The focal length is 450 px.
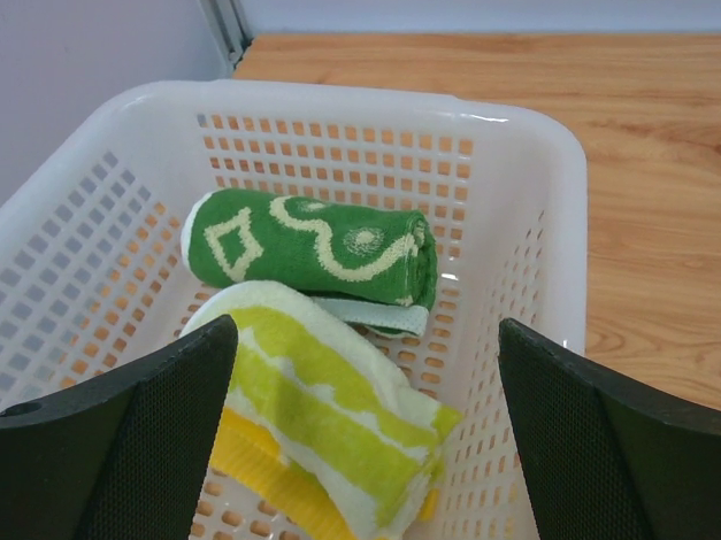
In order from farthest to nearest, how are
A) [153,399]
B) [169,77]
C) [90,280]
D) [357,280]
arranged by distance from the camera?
[169,77]
[90,280]
[357,280]
[153,399]

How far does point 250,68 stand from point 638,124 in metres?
0.363

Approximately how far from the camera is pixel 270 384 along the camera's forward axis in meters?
0.190

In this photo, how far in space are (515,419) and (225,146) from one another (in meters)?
0.229

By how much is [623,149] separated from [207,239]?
301 mm

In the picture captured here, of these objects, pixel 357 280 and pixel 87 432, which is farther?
pixel 357 280

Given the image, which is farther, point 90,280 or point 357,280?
point 90,280

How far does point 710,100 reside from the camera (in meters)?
0.346

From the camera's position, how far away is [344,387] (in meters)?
0.187

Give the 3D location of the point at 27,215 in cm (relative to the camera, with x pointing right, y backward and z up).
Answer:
(-16.5, -22.3, 2.7)

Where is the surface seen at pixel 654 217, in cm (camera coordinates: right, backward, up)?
(19.6, -29.2, 3.5)

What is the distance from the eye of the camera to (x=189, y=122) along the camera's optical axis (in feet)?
0.875

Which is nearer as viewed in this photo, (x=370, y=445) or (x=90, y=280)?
(x=370, y=445)

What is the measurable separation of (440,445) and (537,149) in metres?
0.141

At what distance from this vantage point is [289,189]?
0.919 feet

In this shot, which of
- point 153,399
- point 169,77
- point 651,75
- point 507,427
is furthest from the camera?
point 169,77

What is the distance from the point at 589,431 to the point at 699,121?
35.8cm

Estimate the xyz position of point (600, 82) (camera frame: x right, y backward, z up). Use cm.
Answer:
(20.4, -37.5, 16.0)

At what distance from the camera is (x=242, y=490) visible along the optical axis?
0.227 meters

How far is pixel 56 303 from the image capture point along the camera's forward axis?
0.239 metres

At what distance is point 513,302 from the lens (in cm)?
19.6

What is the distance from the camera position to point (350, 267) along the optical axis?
22.4cm

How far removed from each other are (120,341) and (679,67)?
0.478m
